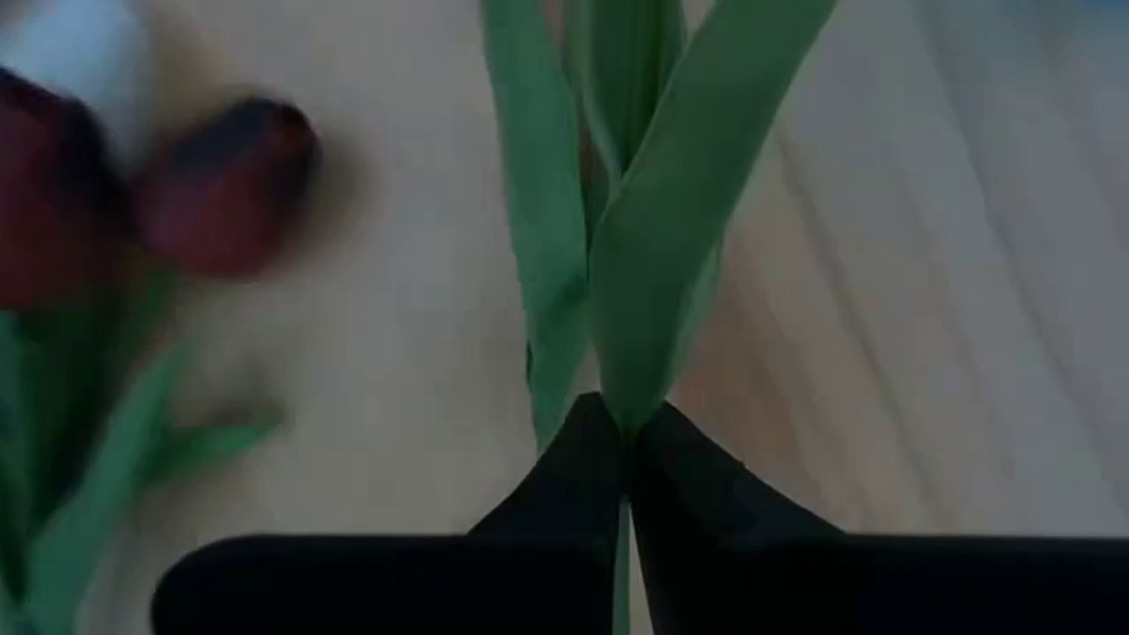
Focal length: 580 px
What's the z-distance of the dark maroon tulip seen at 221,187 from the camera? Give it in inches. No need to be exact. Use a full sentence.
Seen from the camera, the dark maroon tulip seen at 221,187 lies at a depth of 5 inches.
